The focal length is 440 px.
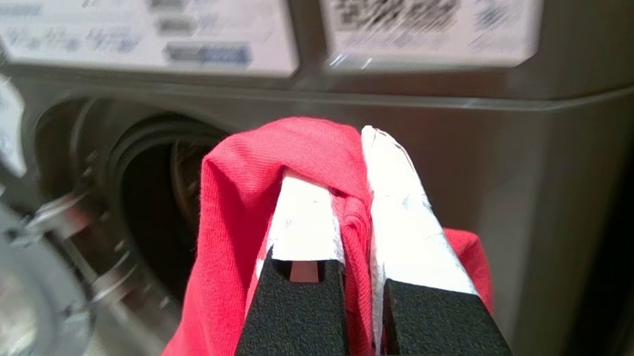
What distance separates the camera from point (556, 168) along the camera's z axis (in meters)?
0.24

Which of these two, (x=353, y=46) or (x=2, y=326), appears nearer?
(x=353, y=46)

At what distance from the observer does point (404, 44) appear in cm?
22.2

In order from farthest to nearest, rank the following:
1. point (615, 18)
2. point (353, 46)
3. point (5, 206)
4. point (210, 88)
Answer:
point (5, 206) > point (210, 88) > point (353, 46) > point (615, 18)

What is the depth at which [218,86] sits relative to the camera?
28.5 centimetres

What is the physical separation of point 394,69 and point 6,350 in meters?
0.74

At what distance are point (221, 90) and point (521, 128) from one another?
0.18 metres

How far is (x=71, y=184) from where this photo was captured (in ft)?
1.86

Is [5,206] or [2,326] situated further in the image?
[2,326]

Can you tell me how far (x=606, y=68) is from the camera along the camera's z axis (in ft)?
0.67

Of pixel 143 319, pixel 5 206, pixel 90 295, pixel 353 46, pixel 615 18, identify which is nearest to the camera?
pixel 615 18

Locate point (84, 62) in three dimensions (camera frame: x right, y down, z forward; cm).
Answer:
(-17.7, -8.7, 32.8)

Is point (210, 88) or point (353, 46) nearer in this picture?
point (353, 46)

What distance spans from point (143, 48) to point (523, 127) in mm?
238

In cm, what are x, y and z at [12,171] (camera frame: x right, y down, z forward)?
(-37.6, -0.8, 53.5)

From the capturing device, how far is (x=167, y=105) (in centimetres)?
32.1

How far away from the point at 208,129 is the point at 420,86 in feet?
0.80

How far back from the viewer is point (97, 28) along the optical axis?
298mm

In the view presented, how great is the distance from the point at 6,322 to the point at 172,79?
0.55 meters

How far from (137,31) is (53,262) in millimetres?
415

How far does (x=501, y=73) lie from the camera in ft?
0.70

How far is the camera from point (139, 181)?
592 millimetres

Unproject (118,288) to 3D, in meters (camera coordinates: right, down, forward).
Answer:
(-0.292, 0.161, 0.649)
